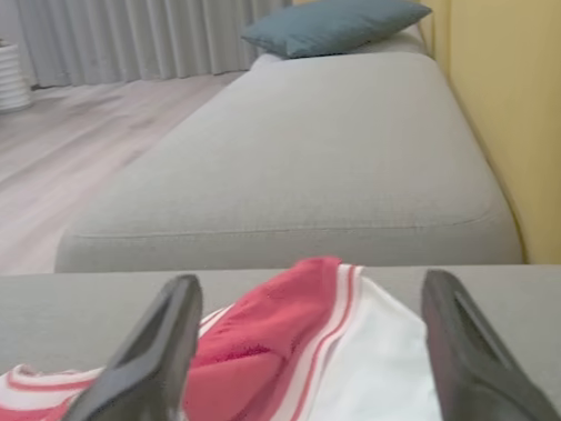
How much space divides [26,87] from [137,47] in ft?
2.68

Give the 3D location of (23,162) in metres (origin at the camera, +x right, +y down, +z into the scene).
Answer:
(-1.048, -0.193, 2.300)

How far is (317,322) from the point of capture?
29.5 cm

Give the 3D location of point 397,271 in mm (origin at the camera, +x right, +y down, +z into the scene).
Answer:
(90, 47, 417)

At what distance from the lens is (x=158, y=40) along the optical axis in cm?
386.5

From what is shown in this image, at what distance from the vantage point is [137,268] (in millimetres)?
642

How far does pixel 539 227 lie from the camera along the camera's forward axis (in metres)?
0.57

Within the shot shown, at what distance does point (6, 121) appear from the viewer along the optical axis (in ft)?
10.31

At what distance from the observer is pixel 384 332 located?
0.894ft

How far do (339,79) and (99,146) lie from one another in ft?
4.89

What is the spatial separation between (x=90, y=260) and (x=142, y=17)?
3.51m

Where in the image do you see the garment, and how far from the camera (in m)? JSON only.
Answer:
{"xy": [258, 380], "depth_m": 0.268}

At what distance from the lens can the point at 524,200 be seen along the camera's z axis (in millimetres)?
608

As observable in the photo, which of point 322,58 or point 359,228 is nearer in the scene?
point 359,228

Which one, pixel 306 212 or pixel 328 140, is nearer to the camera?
pixel 306 212

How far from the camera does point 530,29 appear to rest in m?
0.60

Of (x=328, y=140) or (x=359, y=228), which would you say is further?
(x=328, y=140)

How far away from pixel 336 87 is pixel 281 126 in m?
0.30
